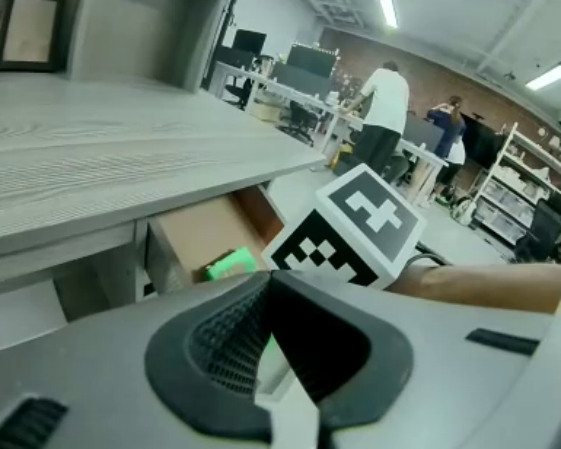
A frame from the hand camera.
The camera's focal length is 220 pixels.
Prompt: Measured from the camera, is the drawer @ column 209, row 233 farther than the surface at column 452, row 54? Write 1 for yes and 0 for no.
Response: 0

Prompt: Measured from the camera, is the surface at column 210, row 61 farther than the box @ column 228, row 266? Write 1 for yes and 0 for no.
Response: 1

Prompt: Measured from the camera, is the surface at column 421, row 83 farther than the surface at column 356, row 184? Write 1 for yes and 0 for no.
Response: 1

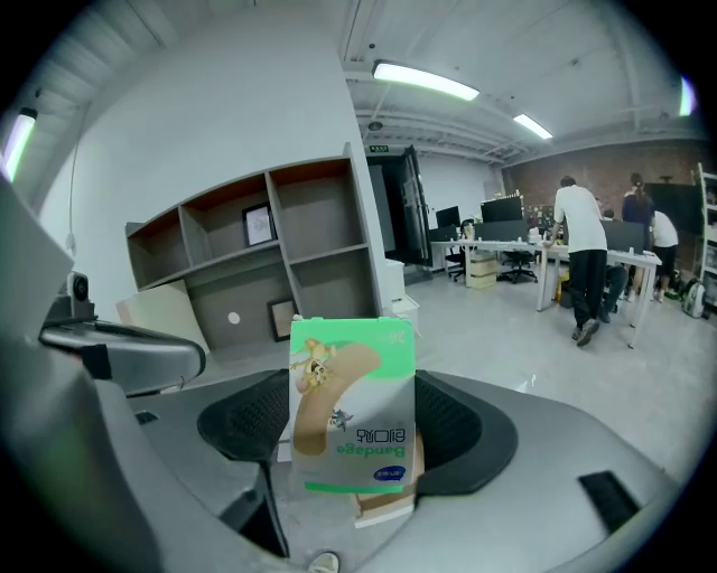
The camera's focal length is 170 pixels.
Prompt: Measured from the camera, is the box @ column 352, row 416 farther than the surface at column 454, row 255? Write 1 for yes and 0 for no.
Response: 0

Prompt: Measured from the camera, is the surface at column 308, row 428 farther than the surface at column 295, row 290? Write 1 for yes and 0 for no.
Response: 0

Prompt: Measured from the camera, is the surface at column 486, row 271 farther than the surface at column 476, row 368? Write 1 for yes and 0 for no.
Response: 1

